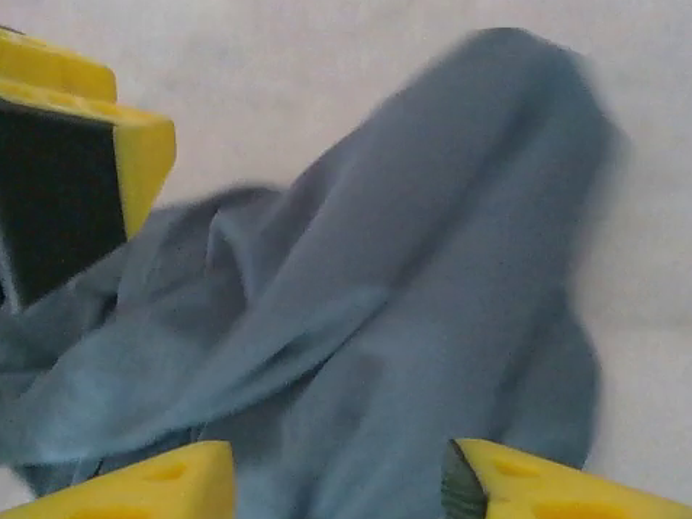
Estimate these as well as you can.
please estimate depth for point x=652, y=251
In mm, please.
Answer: Approximately 308 mm.
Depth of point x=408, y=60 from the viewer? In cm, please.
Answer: Depth: 40.4 cm.
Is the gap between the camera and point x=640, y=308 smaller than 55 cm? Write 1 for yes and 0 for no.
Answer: 1
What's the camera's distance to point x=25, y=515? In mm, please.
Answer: The depth is 68 mm.
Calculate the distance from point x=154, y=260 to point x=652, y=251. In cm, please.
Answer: Approximately 31.5 cm.
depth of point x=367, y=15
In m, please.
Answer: The camera is 0.430 m from point x=367, y=15.
